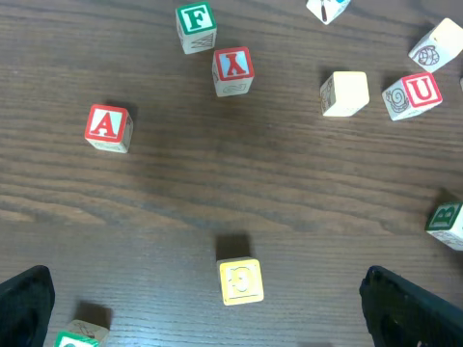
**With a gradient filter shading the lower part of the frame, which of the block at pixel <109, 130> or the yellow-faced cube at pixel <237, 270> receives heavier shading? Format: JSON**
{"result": "the yellow-faced cube"}

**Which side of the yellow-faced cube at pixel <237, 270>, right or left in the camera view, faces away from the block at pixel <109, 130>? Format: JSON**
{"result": "right"}

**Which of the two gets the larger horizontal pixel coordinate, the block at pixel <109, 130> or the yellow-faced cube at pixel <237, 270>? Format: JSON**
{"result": "the yellow-faced cube"}

